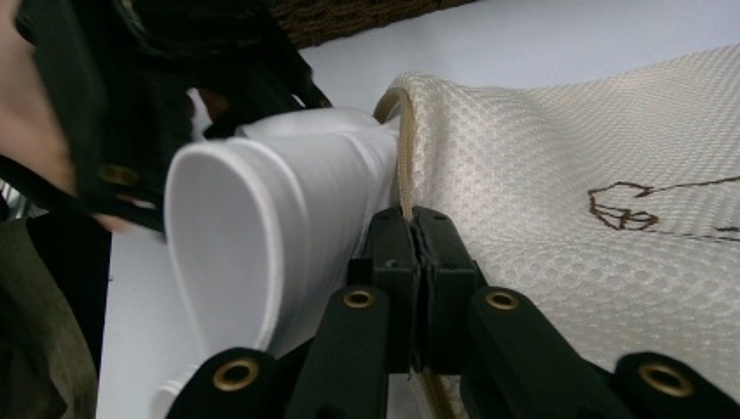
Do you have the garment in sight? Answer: Yep
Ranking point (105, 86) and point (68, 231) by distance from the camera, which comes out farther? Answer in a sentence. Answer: Point (68, 231) lies farther out.
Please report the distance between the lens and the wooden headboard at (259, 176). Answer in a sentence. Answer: This photo doesn't show any wooden headboard.
